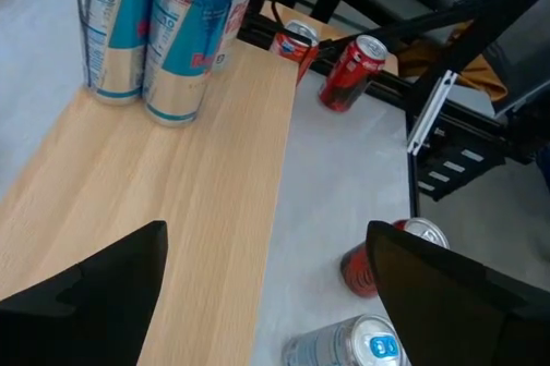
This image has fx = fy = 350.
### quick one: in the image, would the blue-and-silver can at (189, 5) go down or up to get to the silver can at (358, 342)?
down

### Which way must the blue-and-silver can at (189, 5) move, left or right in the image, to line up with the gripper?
right

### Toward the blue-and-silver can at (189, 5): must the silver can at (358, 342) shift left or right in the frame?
left

